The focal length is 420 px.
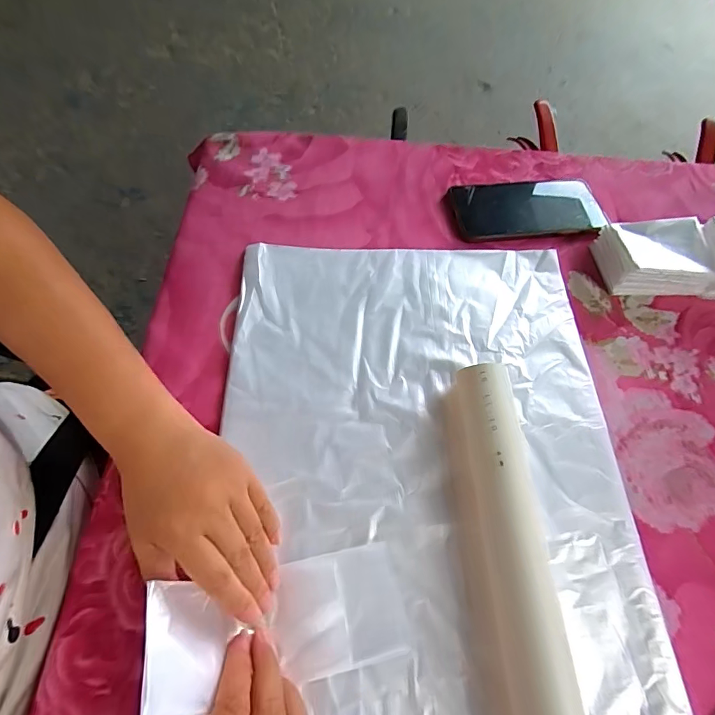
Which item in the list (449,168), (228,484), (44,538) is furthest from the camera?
(449,168)

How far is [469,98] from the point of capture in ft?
4.737

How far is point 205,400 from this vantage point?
343 mm

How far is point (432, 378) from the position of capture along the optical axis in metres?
0.360

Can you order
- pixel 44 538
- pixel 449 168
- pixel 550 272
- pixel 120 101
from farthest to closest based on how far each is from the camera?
pixel 120 101 > pixel 449 168 > pixel 550 272 > pixel 44 538

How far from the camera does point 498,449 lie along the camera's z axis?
30.4cm

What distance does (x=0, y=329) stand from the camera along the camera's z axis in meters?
0.274

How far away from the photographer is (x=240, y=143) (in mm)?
460

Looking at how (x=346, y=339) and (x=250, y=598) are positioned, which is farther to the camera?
(x=346, y=339)

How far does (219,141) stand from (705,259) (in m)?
0.518

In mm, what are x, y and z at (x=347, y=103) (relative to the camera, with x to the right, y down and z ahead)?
(-34, -864, 1335)

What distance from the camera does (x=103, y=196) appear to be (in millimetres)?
1110

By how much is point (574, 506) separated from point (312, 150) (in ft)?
1.402

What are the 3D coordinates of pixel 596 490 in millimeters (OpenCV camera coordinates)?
(177, 96, 334)

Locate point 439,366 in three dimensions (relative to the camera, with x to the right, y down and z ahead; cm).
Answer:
(6.9, 0.5, 36.4)

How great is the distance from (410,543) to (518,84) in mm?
1626

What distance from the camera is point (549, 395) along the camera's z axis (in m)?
0.359

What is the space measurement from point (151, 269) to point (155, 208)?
20.3 cm

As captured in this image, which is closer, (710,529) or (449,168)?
(710,529)

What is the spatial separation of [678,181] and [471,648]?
20.77 inches

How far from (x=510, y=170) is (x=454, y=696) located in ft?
1.574

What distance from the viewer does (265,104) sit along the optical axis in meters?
1.313

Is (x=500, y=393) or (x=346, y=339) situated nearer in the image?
(x=500, y=393)
